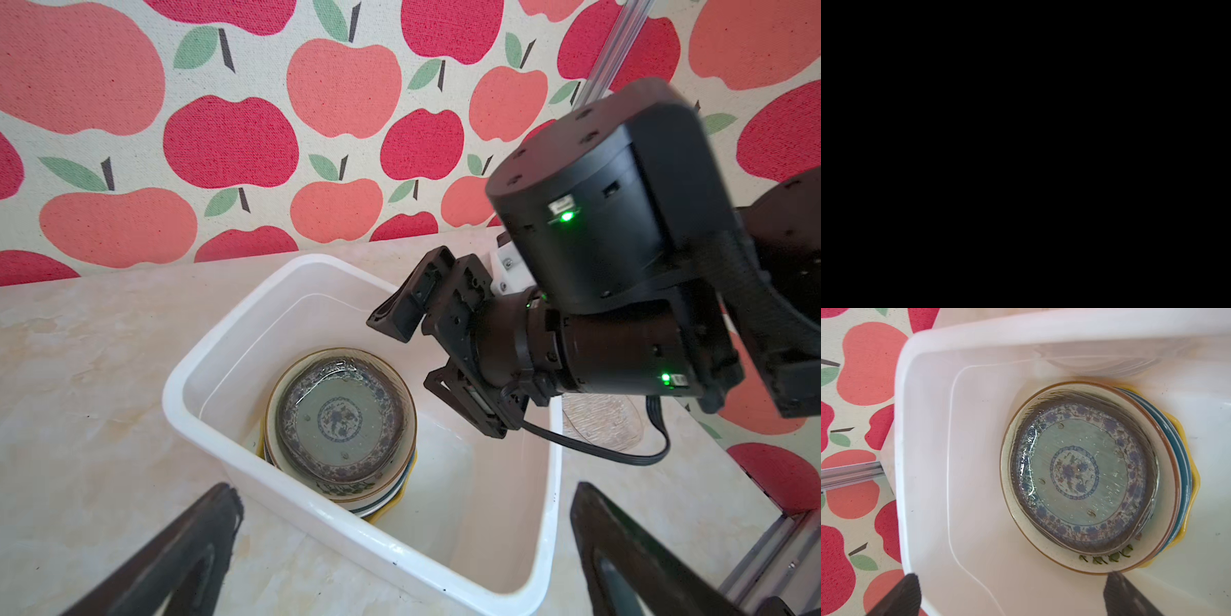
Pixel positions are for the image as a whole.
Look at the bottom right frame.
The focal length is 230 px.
<question>Does the bin located at 970,528 lie left or right of the jaws?</question>
<answer>left</answer>
<question>fingertips to the bin located at 970,528, forward component along the gripper's axis only? No need to be exact.</question>
<answer>around 149 millimetres</answer>
